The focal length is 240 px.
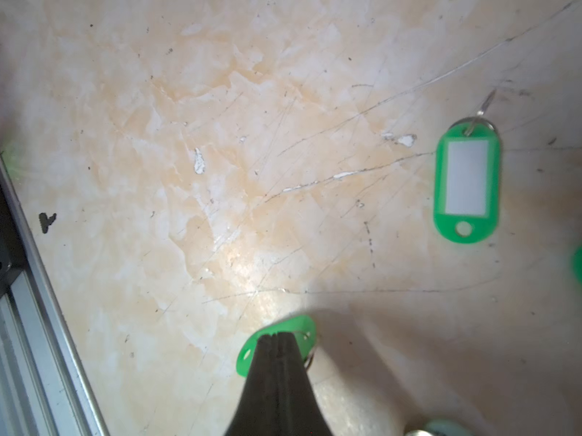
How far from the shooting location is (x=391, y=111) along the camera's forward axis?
0.124m

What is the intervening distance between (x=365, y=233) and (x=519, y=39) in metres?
0.102

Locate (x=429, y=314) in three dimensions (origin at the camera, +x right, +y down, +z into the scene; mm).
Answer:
(60, 39, 112)

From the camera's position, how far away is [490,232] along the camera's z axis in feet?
0.357

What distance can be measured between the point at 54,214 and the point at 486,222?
0.289 metres

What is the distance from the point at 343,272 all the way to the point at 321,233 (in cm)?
2.1

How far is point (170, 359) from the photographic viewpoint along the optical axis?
0.146 metres

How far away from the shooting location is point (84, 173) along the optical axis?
0.598 ft

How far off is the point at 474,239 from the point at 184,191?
15.5 centimetres

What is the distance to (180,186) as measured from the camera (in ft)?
0.509

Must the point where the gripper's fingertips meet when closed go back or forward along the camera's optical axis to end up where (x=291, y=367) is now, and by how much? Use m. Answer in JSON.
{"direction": "back", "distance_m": 0.018}

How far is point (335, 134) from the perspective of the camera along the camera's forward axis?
130 millimetres

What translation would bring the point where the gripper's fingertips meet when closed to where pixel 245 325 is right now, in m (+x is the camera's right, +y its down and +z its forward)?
(-0.019, 0.006, 0.039)

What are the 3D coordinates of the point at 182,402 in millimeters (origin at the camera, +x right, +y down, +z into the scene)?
(-65, 102, 141)

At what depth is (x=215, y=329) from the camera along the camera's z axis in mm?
139

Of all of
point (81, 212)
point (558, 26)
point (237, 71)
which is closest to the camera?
point (558, 26)

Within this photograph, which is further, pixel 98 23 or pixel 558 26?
pixel 98 23

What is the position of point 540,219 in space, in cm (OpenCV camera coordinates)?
(9.9, 0.0, 10.5)

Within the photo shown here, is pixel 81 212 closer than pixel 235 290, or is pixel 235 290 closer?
pixel 235 290

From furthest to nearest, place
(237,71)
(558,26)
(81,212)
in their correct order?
(81,212), (237,71), (558,26)

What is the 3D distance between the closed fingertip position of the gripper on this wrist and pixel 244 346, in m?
0.043

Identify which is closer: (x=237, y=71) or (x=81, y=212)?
(x=237, y=71)

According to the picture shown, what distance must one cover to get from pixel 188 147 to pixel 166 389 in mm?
142

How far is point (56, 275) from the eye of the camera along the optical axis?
181 millimetres

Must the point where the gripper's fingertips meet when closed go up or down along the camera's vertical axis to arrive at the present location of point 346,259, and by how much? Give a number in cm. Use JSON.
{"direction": "up", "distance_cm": 3.0}

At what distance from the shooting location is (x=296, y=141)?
13.6 cm

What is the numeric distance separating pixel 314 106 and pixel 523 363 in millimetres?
139
